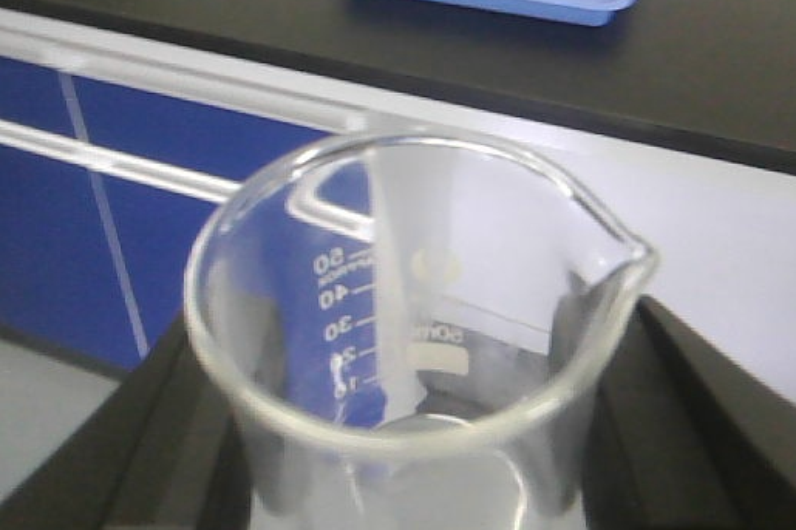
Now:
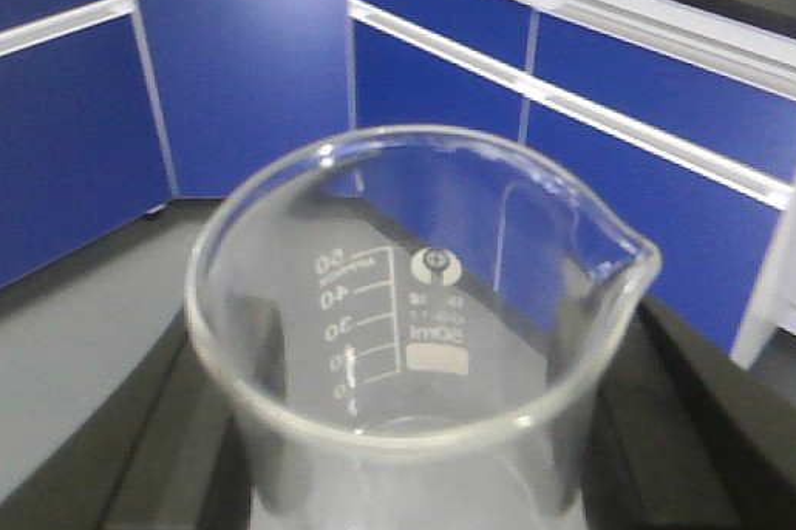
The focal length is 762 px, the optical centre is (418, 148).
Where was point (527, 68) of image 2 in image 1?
[80, 136]
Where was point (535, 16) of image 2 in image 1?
[66, 78]
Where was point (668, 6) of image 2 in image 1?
[190, 54]
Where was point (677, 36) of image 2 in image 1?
[216, 82]
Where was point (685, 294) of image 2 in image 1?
hidden
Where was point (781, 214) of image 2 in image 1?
[371, 245]
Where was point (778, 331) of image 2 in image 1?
hidden
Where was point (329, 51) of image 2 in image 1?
out of view
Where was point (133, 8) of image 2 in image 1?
out of view
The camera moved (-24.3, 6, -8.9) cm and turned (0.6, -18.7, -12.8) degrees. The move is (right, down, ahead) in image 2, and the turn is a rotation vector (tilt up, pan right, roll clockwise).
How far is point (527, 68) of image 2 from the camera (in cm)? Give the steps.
In image 1: (80, 136)
Lens distortion: small
Without the rotation = (80, 136) rotated by (-0.6, 18.7, 12.8) degrees = (356, 103)
Parallax in x = 356 - 527 = -171 px
Pixels from centre = 356 - 418 = -62 px
Depth = (focal length × move right - pixels from centre × move ahead) / parallax = (762 × (-24.3) - (-62) × (-8.9)) / (-171) = (-18516.6 - 551.8) / (-171) = -19068.4 / (-171) = 111.5 cm
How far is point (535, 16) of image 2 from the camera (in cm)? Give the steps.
In image 1: (66, 78)
Lens distortion: small
Without the rotation = (66, 78) rotated by (-0.6, 18.7, 12.8) degrees = (356, 48)
Parallax in x = 356 - 535 = -179 px
Pixels from centre = 356 - 418 = -62 px
Depth = (focal length × move right - pixels from centre × move ahead) / parallax = (762 × (-24.3) - (-62) × (-8.9)) / (-179) = (-18516.6 - 551.8) / (-179) = -19068.4 / (-179) = 106.5 cm
